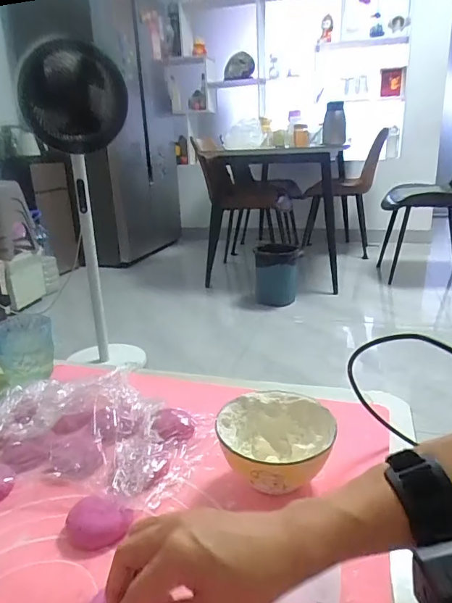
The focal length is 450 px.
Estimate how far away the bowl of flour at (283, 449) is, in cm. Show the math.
Opposite edges: (215, 432), (337, 432)
Physical size ≈ 11.9 cm
Size in the image = 337 - 215 = 122 px
Depth = focal length × physical size / size in the image = 450 × 11.9 / 122 = 43.9 cm
